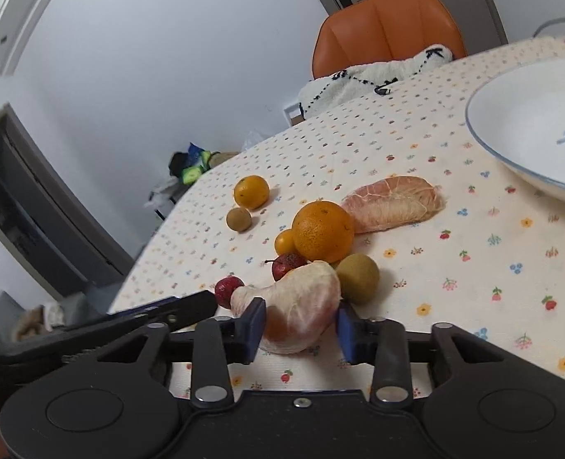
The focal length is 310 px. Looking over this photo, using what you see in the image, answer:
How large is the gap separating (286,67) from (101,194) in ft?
6.059

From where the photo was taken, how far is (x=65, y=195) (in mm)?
2104

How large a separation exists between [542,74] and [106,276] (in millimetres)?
3244

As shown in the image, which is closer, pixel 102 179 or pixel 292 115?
pixel 292 115

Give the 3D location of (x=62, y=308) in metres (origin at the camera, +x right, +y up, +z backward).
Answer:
(-1.136, -0.400, -1.252)

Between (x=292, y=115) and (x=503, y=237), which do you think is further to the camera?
(x=292, y=115)

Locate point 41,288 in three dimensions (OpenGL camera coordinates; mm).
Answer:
(-1777, -421, -1723)

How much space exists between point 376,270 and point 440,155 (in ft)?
0.404

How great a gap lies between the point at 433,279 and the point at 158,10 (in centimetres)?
189.8

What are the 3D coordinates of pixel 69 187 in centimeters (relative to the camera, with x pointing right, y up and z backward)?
(-179.1, 35.0, -212.5)

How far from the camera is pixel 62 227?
7.690ft

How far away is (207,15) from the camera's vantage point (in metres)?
1.327

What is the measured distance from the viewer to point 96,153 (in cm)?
203.8

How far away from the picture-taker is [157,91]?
65.11 inches

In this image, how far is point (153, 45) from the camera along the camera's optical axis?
1.464 m

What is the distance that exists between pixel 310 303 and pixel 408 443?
3.28 inches

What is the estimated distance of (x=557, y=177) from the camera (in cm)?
12.6

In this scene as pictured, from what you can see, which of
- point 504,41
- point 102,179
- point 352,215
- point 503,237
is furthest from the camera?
point 102,179

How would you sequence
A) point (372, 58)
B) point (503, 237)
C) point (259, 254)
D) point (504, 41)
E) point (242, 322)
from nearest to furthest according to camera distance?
1. point (242, 322)
2. point (503, 237)
3. point (259, 254)
4. point (372, 58)
5. point (504, 41)

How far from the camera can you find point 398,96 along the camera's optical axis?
356 millimetres

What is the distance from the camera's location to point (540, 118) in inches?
6.44

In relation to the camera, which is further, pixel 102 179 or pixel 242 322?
pixel 102 179

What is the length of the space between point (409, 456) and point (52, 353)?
14.4 centimetres
